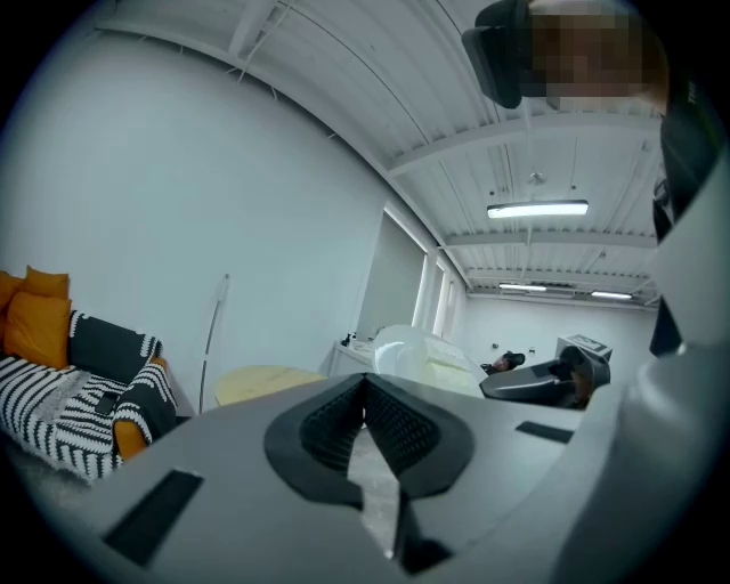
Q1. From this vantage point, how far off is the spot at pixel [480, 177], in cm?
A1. It's 144 cm away.

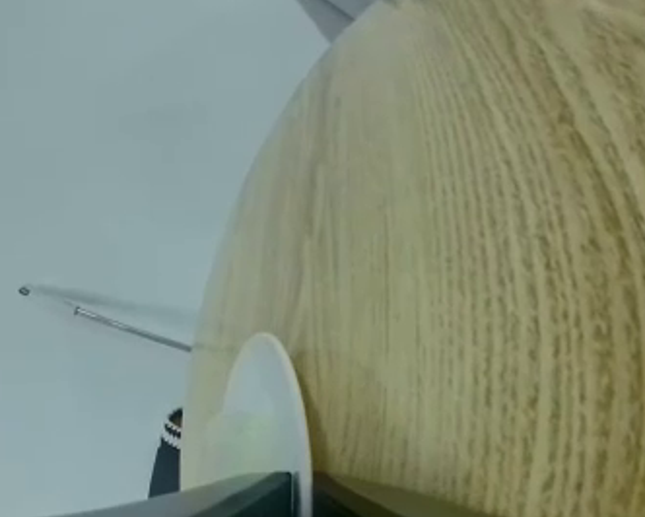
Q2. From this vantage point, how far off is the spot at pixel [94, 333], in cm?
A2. It's 69 cm away.

